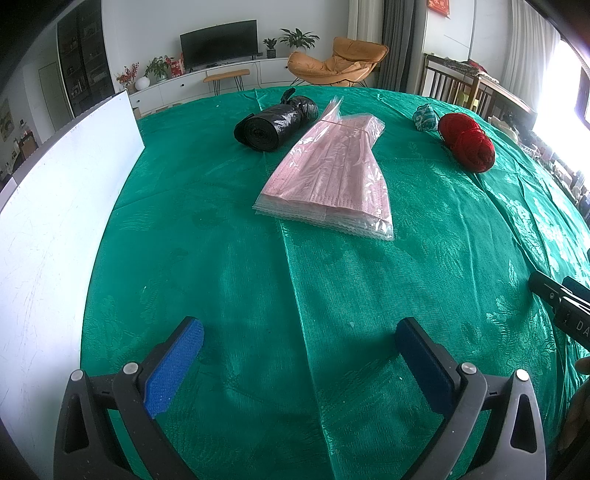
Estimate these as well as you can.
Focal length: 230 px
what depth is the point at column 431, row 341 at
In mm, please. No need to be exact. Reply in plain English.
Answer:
79 mm or so.
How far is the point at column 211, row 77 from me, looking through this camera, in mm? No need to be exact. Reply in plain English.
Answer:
The point at column 211, row 77 sits about 1693 mm away.
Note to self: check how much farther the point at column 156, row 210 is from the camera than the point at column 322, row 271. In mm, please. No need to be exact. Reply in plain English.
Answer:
Depth difference is 36 mm.
